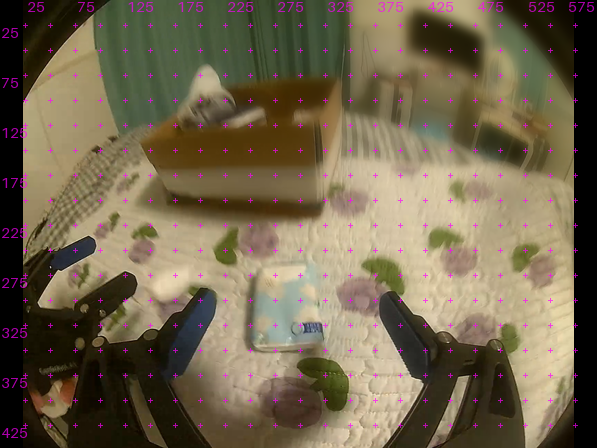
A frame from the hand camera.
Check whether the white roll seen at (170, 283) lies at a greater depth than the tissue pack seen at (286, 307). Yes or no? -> Yes.
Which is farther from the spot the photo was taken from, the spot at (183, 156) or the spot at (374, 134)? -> spot at (374, 134)
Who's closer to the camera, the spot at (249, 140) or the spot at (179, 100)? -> spot at (249, 140)
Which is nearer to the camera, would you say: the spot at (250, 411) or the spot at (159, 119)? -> spot at (250, 411)
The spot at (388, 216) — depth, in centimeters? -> 22.7
